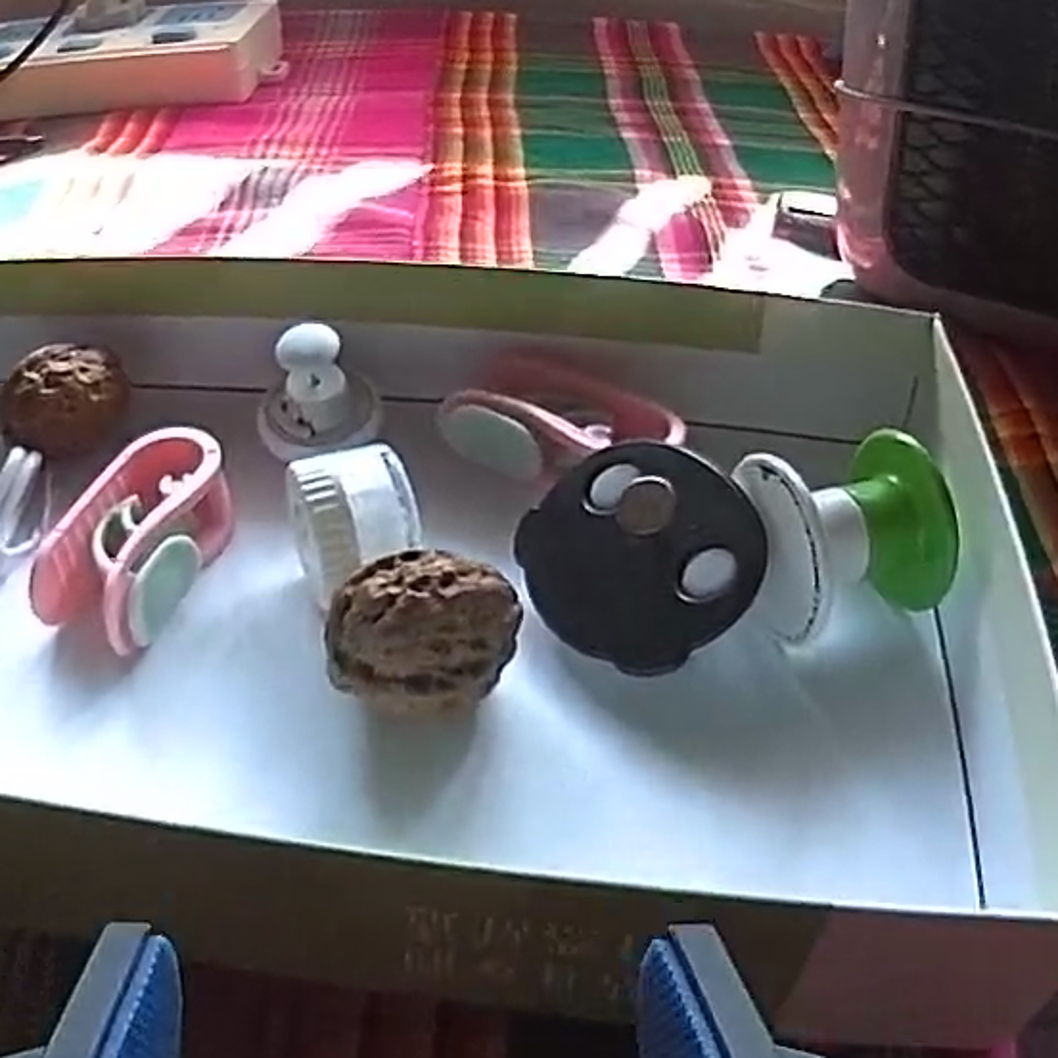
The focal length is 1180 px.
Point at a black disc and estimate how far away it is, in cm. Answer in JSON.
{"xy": [648, 556], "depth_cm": 19.3}
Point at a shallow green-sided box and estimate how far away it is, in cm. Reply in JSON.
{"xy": [600, 936], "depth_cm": 13.9}
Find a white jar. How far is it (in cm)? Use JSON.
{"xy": [355, 508], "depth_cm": 19.9}
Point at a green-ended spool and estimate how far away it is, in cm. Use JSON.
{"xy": [888, 533], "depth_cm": 19.4}
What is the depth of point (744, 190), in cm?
35.7
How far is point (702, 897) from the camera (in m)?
0.130
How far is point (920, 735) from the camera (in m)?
0.190
